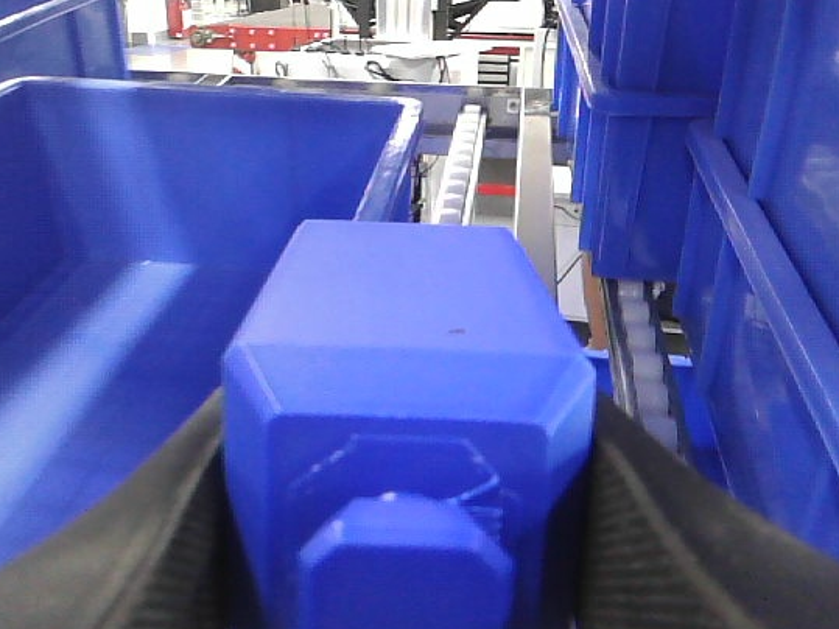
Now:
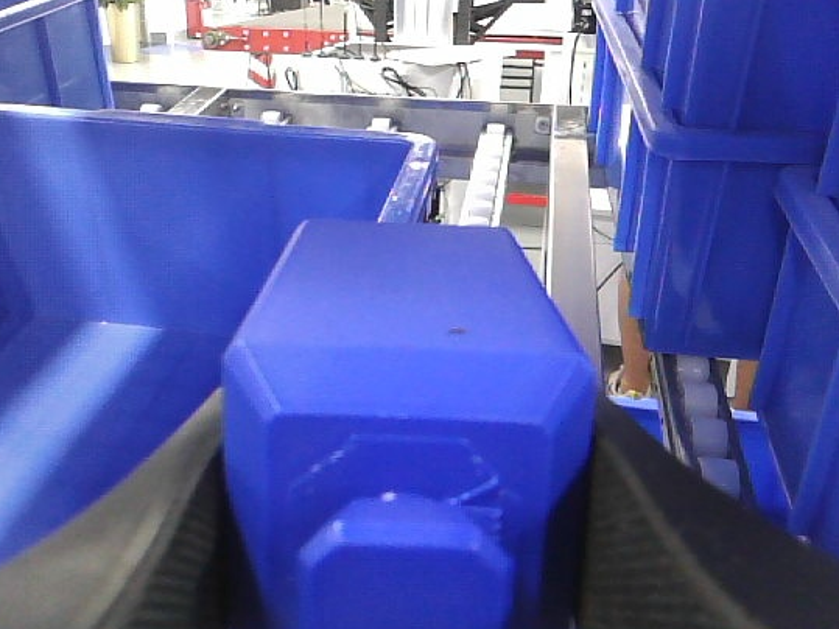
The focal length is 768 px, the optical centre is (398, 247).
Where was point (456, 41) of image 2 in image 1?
[436, 37]
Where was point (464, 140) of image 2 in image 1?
[444, 120]
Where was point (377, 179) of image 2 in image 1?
[375, 135]
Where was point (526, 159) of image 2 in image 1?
[499, 137]
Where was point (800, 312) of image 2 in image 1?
[704, 229]
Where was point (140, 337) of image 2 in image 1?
[178, 273]
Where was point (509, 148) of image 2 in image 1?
[484, 126]
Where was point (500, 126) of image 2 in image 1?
[476, 107]
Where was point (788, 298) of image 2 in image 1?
[696, 220]
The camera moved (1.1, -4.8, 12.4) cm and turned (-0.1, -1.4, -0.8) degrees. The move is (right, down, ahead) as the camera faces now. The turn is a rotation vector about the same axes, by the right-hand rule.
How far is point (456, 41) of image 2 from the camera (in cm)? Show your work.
Match in image 1: (436, 37)
Lens distortion: small
Corrected for the turn = (436, 37) rotated by (0.1, 1.4, 0.8) degrees = (458, 36)
Disparity in y = 36 - 41 = -5 px, too small to triangulate
Depth ≈ 228.0 cm
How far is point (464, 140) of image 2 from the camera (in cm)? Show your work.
Match in image 1: (444, 120)
Lens distortion: small
Corrected for the turn = (444, 120) rotated by (0.1, 1.4, 0.8) degrees = (465, 119)
Disparity in y = 119 - 140 = -21 px
Pixels from centre = 119 - 247 = -128 px
Depth = (focal length * move down - pixels from centre * move ahead) / disparity = (768 * (-4.8) - (-128) * 12.4) / (-21) = (-3686.4 - (-1587.2)) / (-21) = -2099.2 / (-21) = 100.0 cm
